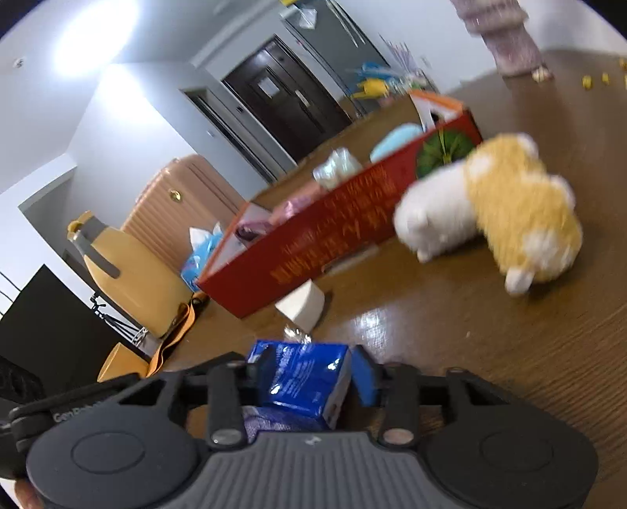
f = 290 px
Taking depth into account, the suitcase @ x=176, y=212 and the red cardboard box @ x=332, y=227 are 44.4 centimeters apart.
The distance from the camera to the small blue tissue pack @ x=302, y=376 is 14.0 centimeters.
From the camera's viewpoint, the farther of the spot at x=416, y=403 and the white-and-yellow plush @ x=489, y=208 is the white-and-yellow plush @ x=489, y=208.
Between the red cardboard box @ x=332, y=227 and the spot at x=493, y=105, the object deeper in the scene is the spot at x=493, y=105.
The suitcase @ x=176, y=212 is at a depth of 55.6 centimeters.
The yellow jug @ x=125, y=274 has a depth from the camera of 48.6 centimeters.
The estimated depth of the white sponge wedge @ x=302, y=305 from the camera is 24.0 centimeters.
